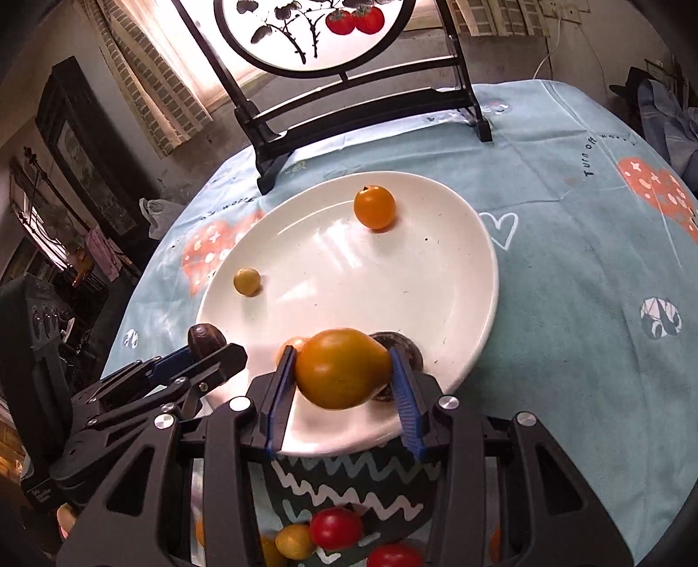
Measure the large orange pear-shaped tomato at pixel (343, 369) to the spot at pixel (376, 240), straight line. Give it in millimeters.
153 millimetres
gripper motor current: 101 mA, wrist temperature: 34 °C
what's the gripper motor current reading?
the gripper motor current is 101 mA.
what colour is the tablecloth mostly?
light blue
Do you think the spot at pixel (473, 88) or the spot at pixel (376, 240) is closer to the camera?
the spot at pixel (376, 240)
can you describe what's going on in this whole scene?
a black gripper is holding an orange tomato-like fruit over a round white plate, with a few other small round items on the plate. the plate sits on a light blue patterned tablecloth, with more red and yellow fruits near the bottom of the view. behind it there's a dark stand holding a round picture, and a window with curtains.
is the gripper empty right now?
no, it's holding a roundish fruit between its jaws.
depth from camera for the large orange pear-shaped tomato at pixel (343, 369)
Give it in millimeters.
101 millimetres
